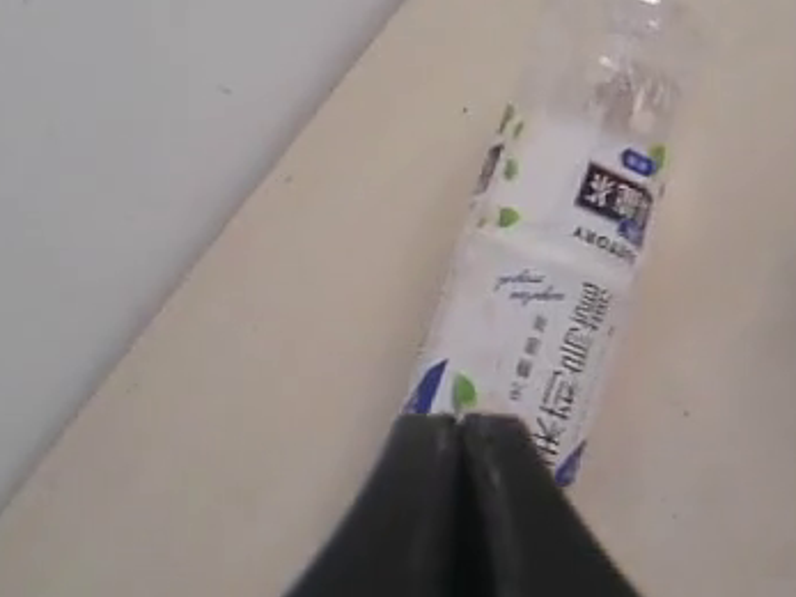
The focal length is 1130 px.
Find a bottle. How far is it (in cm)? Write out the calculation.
Position in the image: (567, 196)
Opposite edges: (475, 195), (644, 247)
Apparent size = sqrt((644 - 475)^2 + (247 - 195)^2) = 177 px
Actual size: about 6.0 cm
Distance = focal length * actual size / apparent size = 1130 * 6.0 / 177 = 38.3 cm
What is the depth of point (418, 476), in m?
0.100
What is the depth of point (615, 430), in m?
0.397
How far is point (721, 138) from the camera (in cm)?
41.9
